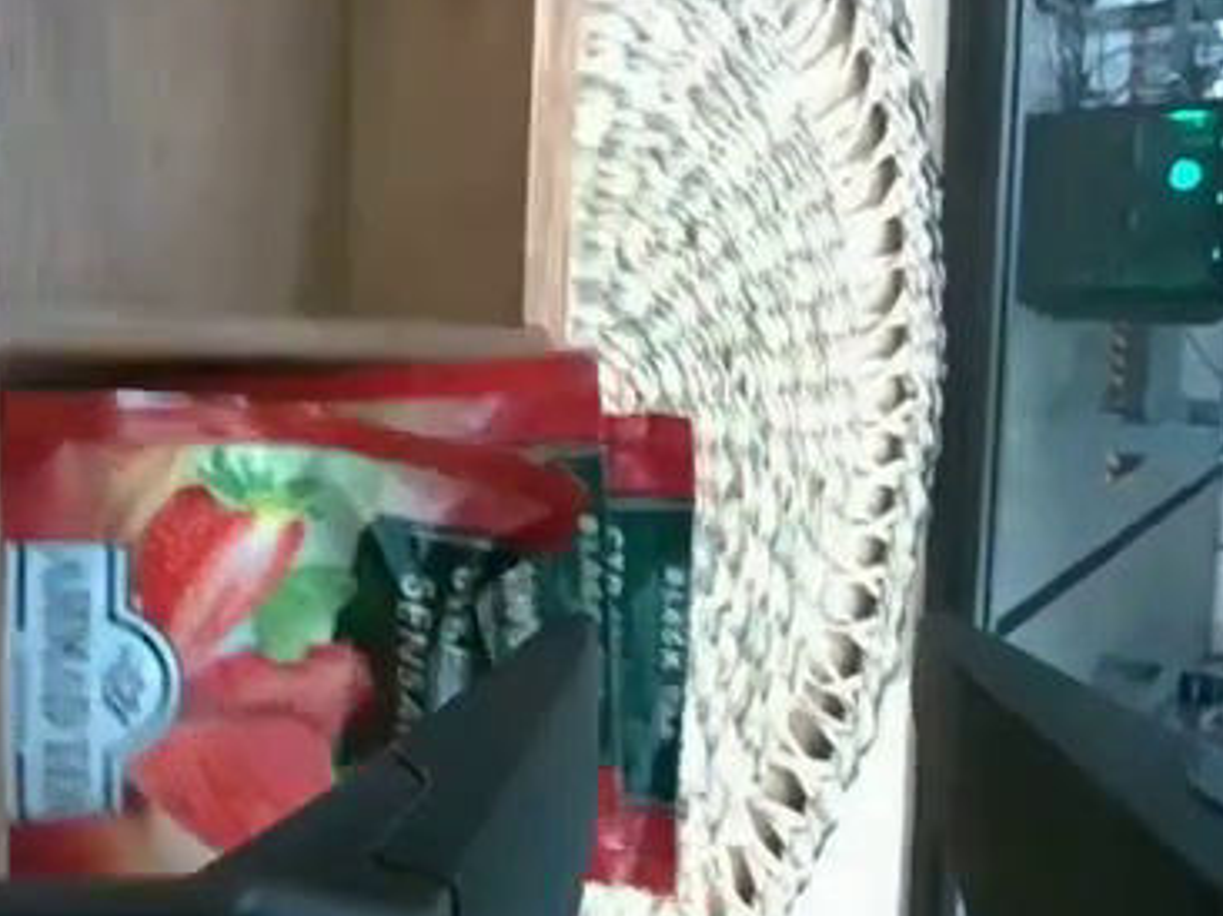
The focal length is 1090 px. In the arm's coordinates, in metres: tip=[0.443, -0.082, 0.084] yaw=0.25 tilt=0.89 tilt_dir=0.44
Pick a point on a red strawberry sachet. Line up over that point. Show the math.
Red strawberry sachet: pixel (262, 546)
Spot straight below the gripper: (521, 579)
Offset right in the picture ≈ -0.025 m
Offset up in the picture ≈ 0.007 m
Picture right, in the arm's axes = (cos(yaw), sin(yaw)) = (cos(0.25), sin(0.25)) = (0.969, 0.247)
Picture up, in the arm's axes = (-sin(yaw), cos(yaw)) = (-0.247, 0.969)
Move = offset right * picture right + offset up * picture up = -0.025 * (0.969, 0.247) + 0.007 * (-0.247, 0.969) = (-0.026, 0.001) m
New position = tip + move = (0.443, -0.082) + (-0.026, 0.001) = (0.417, -0.081) m
Distance to move = sqrt((-0.026)^2 + 0.001^2) = 0.026 m
Lined up before the move (within 0.02 m)? 0.026 >= 0.02, so no
